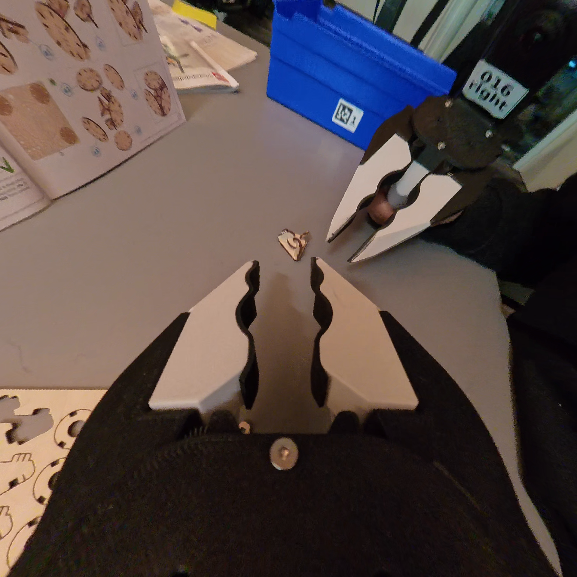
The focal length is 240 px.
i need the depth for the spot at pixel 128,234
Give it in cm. About 19.4 centimetres.
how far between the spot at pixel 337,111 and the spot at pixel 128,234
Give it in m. Just about 0.352 metres.
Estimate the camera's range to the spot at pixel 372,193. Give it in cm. The spot at pixel 372,193 sits about 18.1 centimetres away.
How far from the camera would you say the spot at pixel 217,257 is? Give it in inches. Close to 8.2 inches.
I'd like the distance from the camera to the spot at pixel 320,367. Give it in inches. It's 3.0 inches away.
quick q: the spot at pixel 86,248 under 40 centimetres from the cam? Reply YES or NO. YES
